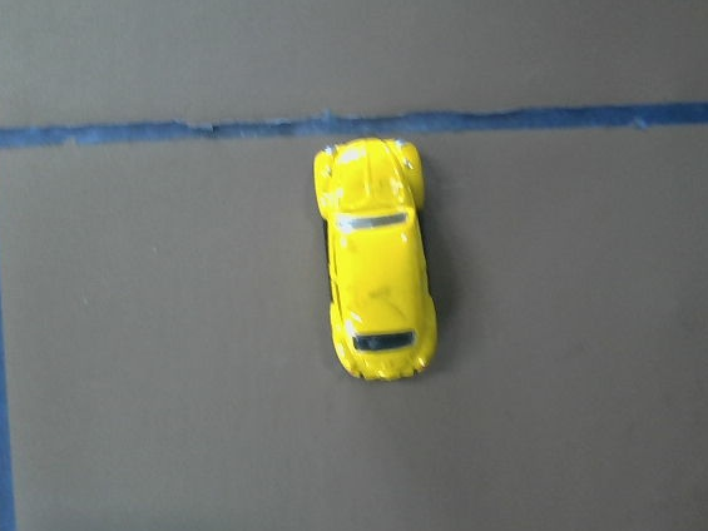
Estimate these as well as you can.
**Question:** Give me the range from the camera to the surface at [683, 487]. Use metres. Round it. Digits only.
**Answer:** 0.27

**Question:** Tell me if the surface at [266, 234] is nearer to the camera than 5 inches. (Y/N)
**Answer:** N

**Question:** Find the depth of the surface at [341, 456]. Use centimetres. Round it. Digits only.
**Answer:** 28

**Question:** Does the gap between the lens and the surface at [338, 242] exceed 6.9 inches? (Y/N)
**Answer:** Y

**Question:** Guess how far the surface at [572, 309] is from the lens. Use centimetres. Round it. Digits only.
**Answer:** 27

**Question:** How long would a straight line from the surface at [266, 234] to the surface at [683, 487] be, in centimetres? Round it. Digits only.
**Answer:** 23

